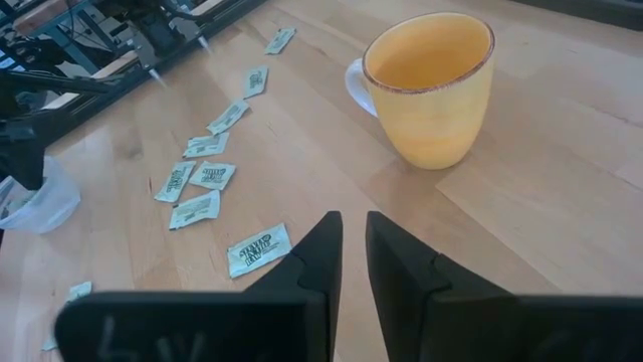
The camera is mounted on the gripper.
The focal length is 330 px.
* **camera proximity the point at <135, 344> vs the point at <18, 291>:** the point at <135, 344>
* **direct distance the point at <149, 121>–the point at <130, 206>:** 16.8cm
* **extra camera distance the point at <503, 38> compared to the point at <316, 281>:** 29.0cm
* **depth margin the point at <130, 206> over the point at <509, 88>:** 8.8cm
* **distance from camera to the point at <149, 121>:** 50.6cm
